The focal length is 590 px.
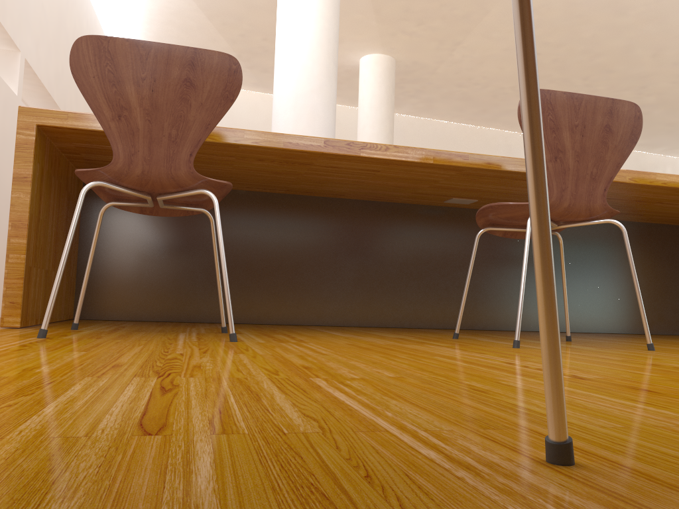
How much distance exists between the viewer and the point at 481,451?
40 centimetres

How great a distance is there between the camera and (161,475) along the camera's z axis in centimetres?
32

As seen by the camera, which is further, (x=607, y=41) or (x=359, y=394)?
(x=607, y=41)

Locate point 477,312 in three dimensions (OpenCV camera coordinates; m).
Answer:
(0.63, 0.27, 2.69)

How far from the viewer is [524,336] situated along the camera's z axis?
221 cm

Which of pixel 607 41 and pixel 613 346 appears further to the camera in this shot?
pixel 607 41

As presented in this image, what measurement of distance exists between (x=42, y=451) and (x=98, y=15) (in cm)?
689

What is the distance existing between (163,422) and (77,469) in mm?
130

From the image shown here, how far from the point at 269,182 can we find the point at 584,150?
3.82ft

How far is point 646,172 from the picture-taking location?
2099mm

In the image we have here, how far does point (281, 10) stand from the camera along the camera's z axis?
153 inches

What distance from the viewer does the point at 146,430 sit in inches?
16.6

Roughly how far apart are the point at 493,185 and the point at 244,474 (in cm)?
201

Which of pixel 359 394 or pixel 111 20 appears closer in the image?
pixel 359 394

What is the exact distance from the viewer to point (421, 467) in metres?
0.35

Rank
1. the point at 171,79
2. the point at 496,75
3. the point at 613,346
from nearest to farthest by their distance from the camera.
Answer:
the point at 171,79, the point at 613,346, the point at 496,75

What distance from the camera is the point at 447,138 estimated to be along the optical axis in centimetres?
884

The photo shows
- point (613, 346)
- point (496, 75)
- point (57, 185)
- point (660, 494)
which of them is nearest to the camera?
point (660, 494)

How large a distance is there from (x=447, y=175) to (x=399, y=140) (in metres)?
6.76

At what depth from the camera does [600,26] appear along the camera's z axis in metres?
6.03

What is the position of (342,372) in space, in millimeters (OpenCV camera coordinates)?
(4, 166, 831)

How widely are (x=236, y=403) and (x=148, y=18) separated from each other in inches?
259

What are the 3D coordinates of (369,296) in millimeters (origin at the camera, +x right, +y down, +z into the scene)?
(132, 184, 2572)
